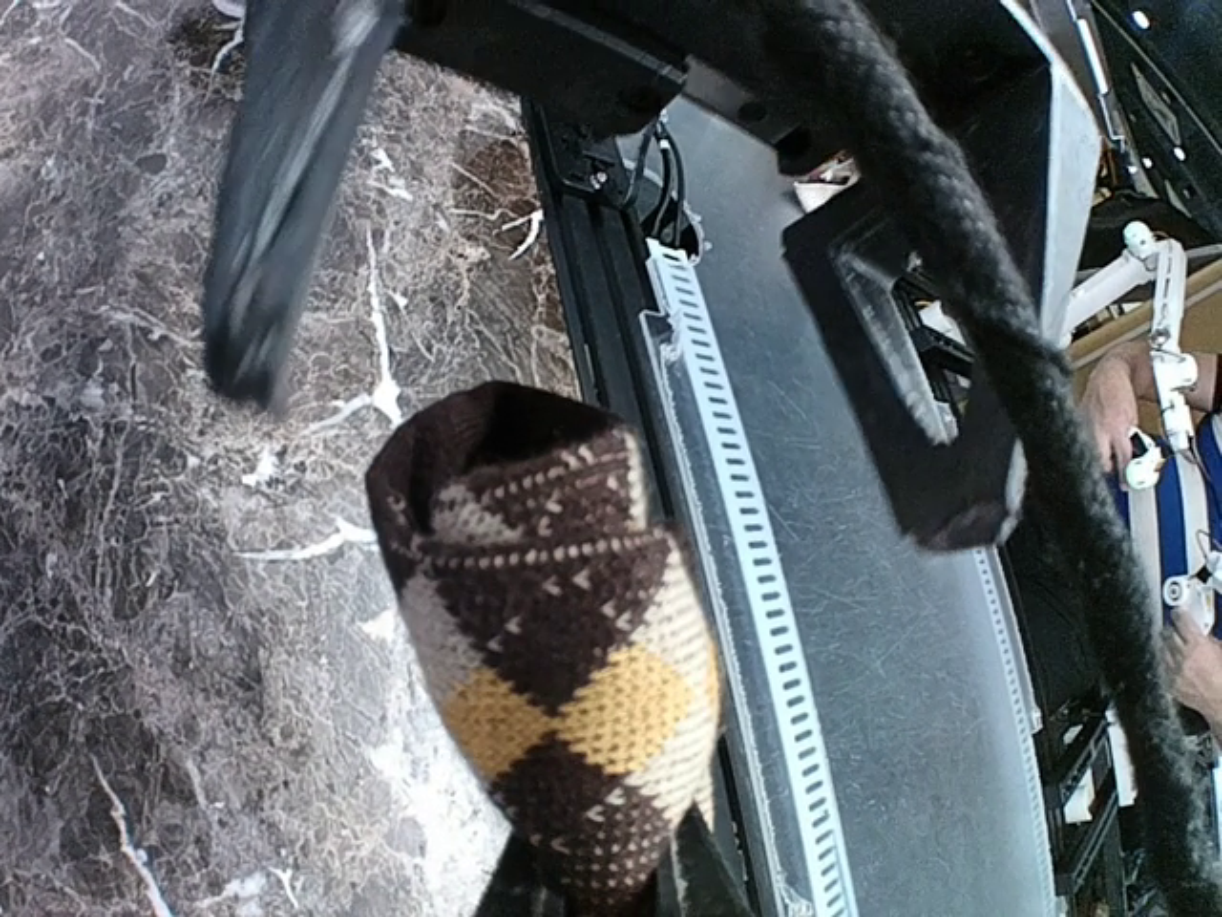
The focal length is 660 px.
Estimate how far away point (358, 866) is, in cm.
20.0
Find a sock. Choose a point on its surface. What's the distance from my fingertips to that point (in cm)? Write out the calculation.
Where the fingertips would meet: pixel (610, 809), depth ≈ 9.2 cm
Sock: pixel (556, 640), depth ≈ 6.5 cm
Forward = object depth − fingertip depth = 6.5 − 9.2 = -2.7 cm
Right of the fingertips ≈ -0.6 cm
Down from the fingertips ≈ -3.6 cm
Straight-line distance = √(forward² + right² + down²) = √((-2.7)² + (-0.6)² + (-3.6)²) = 4.5 cm
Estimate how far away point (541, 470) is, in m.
0.071
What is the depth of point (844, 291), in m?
0.113
